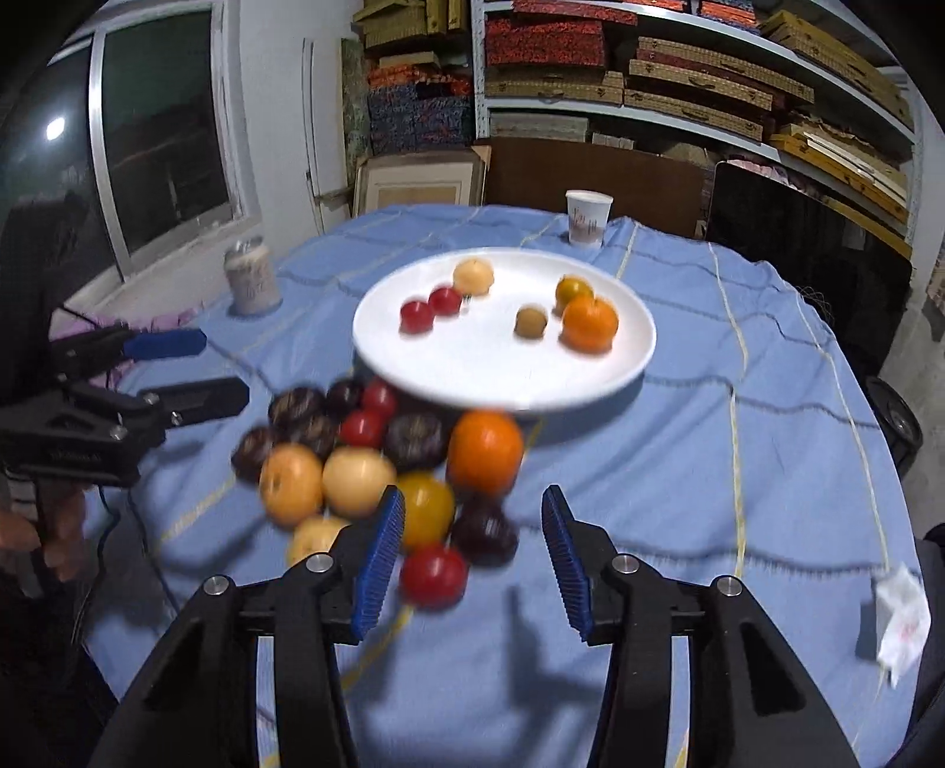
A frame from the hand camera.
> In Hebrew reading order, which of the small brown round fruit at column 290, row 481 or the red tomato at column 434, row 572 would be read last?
The small brown round fruit
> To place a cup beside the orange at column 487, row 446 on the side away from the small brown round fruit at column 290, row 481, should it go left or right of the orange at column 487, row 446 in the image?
Right
